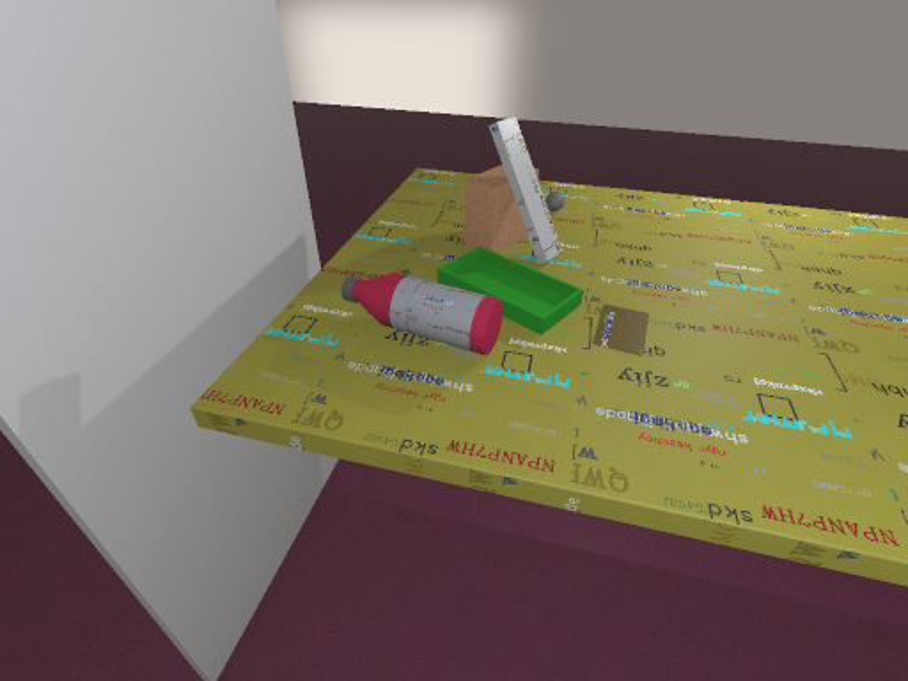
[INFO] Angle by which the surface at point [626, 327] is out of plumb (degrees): 90
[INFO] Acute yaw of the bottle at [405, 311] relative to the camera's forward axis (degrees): 66
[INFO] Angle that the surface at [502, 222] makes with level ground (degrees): 90
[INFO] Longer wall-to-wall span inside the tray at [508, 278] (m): 0.153
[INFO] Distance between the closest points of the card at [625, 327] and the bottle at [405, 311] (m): 0.103
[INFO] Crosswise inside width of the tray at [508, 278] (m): 0.076
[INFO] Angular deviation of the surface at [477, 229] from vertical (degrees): 0
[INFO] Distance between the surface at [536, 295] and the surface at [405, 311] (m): 0.184
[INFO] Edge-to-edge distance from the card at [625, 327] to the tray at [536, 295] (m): 0.026
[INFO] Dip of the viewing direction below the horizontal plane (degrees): 38
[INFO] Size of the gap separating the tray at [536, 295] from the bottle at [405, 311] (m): 0.031
